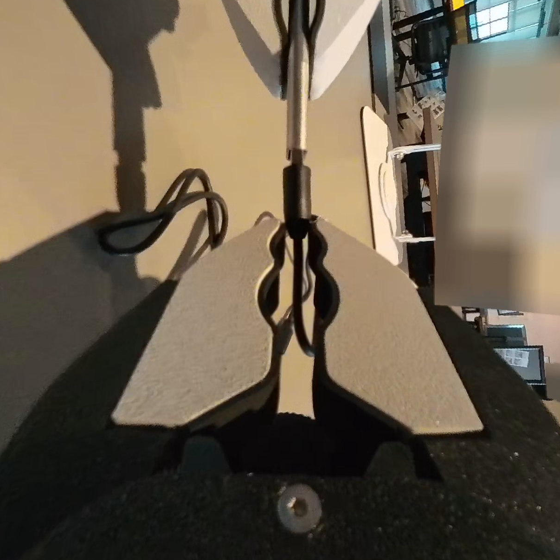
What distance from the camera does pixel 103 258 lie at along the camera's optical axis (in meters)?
0.154

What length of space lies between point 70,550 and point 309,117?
0.341m

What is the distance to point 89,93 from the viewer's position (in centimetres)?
14.9

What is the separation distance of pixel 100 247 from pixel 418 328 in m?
0.126

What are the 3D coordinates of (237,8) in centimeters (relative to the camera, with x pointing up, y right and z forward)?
(9.2, -1.4, 11.8)

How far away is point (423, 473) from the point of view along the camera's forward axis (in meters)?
0.063

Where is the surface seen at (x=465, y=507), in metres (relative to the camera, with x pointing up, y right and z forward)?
(-0.030, 0.026, 0.053)

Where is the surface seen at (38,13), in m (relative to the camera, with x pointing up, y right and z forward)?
(0.098, -0.087, 0.131)

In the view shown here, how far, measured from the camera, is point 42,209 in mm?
134

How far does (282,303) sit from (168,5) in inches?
7.58

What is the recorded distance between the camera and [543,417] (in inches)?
2.65

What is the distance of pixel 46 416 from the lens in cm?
6.8

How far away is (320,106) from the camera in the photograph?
356mm

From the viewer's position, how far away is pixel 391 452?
0.205 ft

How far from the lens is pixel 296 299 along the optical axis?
13.6 centimetres
